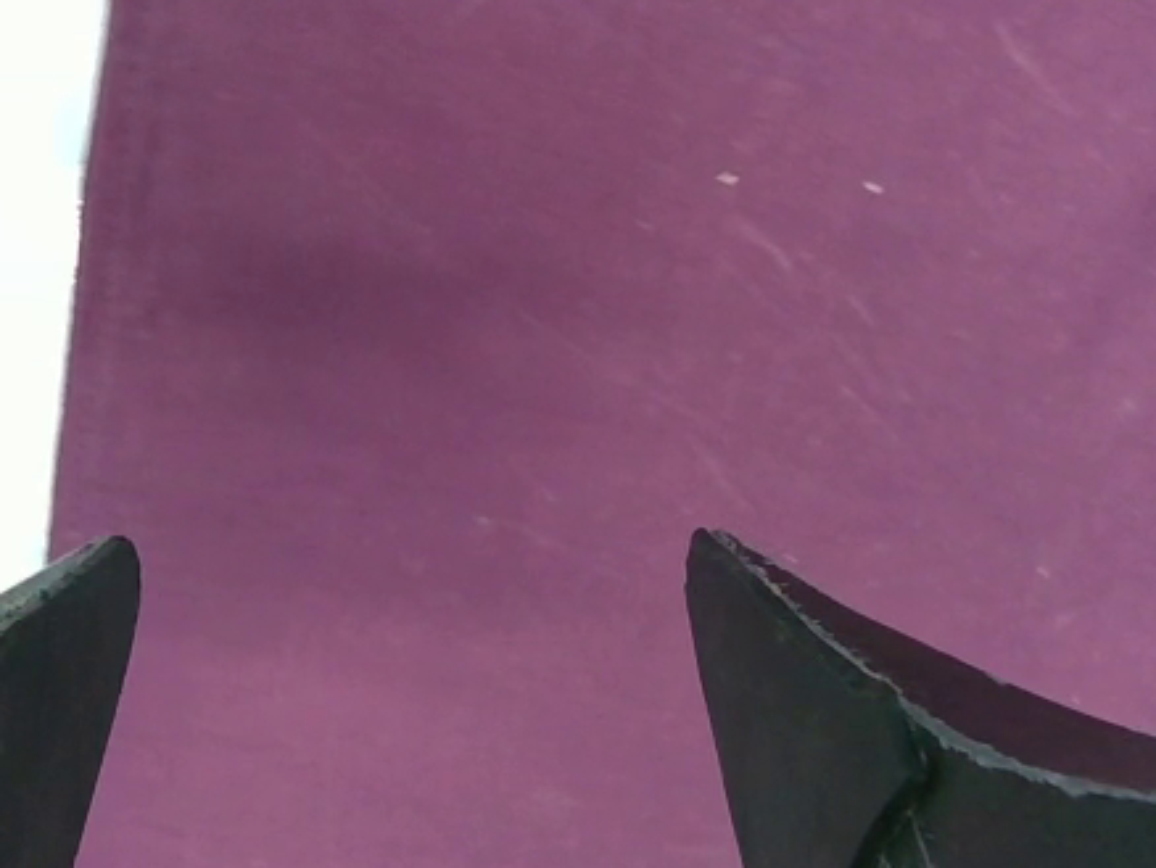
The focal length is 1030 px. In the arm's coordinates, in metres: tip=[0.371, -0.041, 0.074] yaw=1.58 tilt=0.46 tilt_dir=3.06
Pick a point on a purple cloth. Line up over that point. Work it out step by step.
Purple cloth: pixel (640, 141)
Spot straight below the gripper: (411, 387)
Gap right in the picture ~ 0.041 m
Gap up in the picture ~ 0.049 m
Picture right, in the arm's axes = (cos(yaw), sin(yaw)) = (cos(1.58), sin(1.58)) = (-0.009, 1.000)
Picture up, in the arm's axes = (-sin(yaw), cos(yaw)) = (-1.000, -0.009)
Move = gap right * picture right + gap up * picture up = 0.041 * (-0.009, 1.000) + 0.049 * (-1.000, -0.009) = (-0.049, 0.041) m
Target = tip + move = (0.371, -0.041) + (-0.049, 0.041) = (0.322, 0.000) m
Length of the move = sqrt((-0.049)**2 + 0.041**2) = 0.064 m
Lined up before the move (within 0.02 m)? 0.064 >= 0.02, so no
